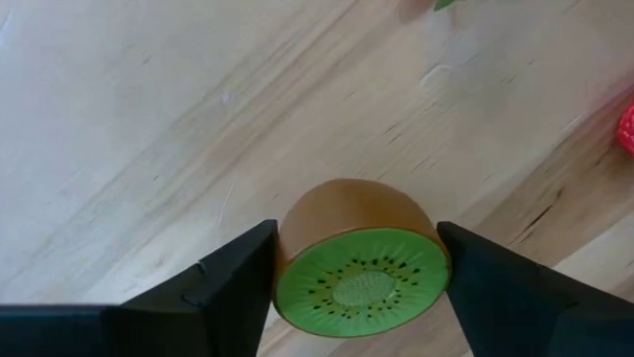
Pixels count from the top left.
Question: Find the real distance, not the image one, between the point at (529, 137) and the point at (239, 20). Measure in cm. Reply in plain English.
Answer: Measured point to point, the point at (529, 137) and the point at (239, 20) are 10.7 cm apart.

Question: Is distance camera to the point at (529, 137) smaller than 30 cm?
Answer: Yes.

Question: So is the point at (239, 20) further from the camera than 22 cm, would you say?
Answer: No.

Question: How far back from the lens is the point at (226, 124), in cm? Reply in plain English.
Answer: The point at (226, 124) is at a depth of 11.1 cm.

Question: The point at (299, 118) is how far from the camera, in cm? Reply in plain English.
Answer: The point at (299, 118) lies at roughly 11.2 cm from the camera.

